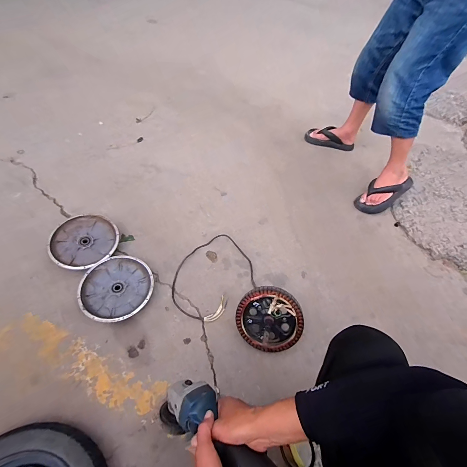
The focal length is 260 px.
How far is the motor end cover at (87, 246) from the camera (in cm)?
87.4
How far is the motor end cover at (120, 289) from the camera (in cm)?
79.8
